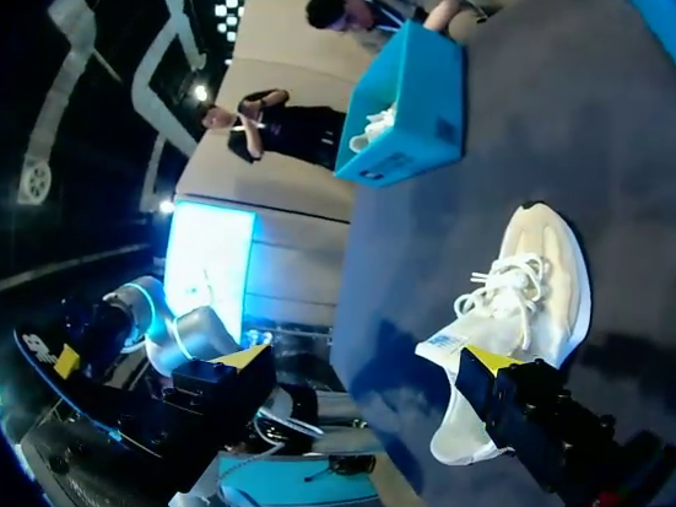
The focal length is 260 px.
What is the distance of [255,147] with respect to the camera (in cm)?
167.1

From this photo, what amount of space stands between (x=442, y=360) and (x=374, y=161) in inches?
17.98

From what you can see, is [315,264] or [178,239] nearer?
[178,239]

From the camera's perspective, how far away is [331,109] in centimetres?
174.8

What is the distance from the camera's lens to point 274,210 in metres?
1.914

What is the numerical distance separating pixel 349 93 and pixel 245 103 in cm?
111.5

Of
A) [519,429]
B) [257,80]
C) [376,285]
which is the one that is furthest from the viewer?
[257,80]

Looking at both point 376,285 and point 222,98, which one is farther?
point 222,98

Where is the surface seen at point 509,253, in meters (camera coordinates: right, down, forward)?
(0.168, 0.000, 0.214)

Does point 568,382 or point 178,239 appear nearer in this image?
point 568,382

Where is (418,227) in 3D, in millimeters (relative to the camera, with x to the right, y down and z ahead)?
(166, -54, 512)

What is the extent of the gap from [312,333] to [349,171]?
180.6 cm

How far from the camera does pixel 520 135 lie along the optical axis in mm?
268

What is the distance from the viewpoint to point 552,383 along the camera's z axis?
0.054m

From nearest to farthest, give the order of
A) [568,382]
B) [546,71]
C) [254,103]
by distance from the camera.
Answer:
[568,382], [546,71], [254,103]

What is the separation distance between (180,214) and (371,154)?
1693 millimetres

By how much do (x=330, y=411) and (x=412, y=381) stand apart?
945 mm

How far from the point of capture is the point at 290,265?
1.998 metres

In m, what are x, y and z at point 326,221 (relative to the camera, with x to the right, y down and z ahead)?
(-0.089, -0.252, 2.037)

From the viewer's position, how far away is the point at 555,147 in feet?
0.699

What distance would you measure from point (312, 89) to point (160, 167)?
3.836m

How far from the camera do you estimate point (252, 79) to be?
1943mm

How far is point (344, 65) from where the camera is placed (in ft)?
6.649
